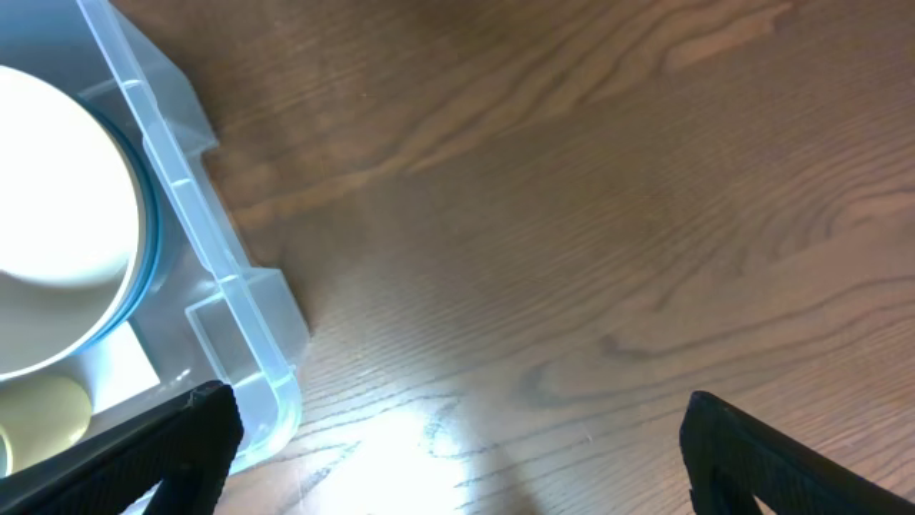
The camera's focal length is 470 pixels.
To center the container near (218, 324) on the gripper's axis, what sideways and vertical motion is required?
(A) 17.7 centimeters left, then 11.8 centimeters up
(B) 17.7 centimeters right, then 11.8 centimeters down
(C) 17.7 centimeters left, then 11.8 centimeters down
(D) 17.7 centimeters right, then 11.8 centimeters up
C
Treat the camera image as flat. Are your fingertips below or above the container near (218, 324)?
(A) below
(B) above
A
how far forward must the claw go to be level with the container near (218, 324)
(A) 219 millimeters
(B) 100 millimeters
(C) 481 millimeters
A
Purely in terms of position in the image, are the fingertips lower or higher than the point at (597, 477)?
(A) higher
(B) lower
A
